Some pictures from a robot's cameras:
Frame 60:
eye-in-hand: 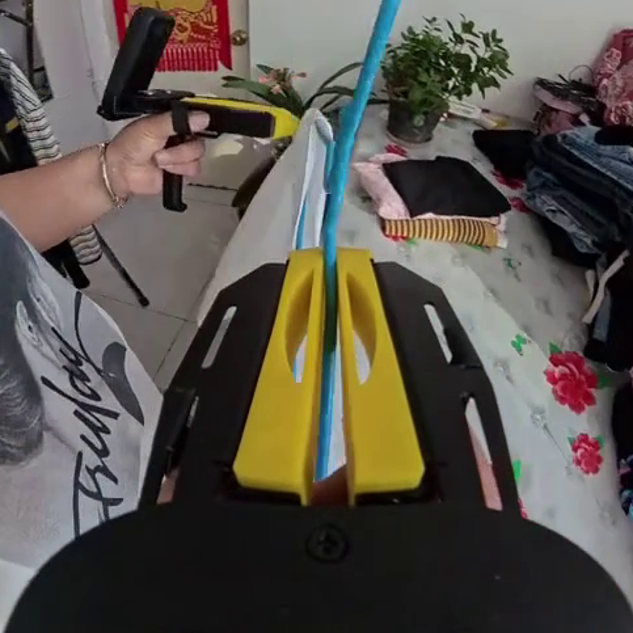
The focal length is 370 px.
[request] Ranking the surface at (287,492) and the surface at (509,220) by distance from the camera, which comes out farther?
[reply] The surface at (509,220).
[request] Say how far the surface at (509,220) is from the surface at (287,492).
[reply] About 44.8 inches.
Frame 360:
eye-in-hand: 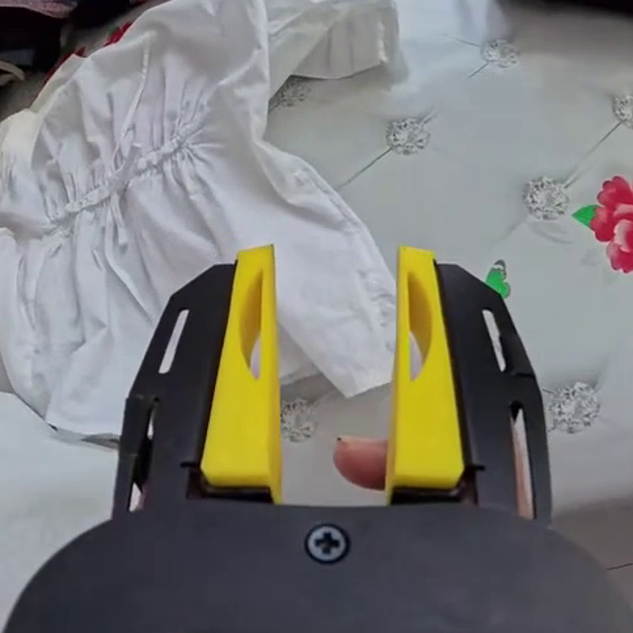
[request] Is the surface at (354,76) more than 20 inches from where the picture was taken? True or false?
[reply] False.
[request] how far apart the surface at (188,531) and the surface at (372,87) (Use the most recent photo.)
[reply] About 13.1 inches.
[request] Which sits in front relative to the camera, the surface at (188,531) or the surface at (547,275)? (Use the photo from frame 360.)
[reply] The surface at (188,531).
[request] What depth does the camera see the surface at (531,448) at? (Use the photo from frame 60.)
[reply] About 22.6 inches.
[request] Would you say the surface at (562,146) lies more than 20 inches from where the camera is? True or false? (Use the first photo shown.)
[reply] True.
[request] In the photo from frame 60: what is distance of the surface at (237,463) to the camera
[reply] About 2.6 inches.
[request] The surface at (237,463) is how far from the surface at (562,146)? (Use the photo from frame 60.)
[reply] About 42.3 inches.
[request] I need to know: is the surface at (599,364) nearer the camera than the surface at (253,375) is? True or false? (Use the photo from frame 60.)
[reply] False.
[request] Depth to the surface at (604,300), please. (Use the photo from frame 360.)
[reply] About 8.2 inches.
